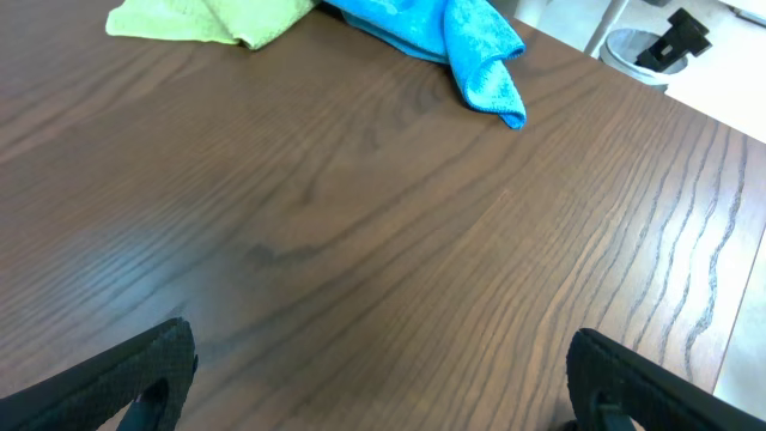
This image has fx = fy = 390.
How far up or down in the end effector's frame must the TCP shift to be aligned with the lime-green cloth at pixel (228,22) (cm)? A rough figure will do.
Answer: 8 up
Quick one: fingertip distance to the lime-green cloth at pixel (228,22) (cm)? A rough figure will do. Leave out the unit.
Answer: 37
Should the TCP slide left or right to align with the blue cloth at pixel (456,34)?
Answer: right
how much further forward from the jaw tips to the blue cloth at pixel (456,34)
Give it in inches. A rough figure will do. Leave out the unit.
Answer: 12
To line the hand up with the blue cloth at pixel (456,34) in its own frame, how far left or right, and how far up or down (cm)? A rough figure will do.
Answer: 7 right, 7 up
